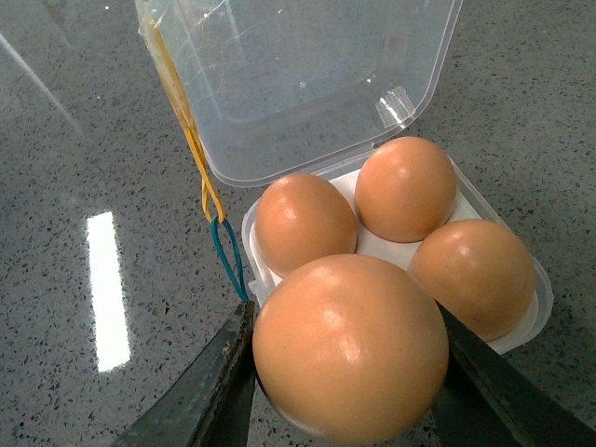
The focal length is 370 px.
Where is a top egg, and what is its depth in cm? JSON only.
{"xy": [304, 221], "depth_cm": 13.5}
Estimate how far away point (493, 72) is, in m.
0.25
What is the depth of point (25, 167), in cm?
25.7
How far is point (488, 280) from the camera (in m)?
0.12
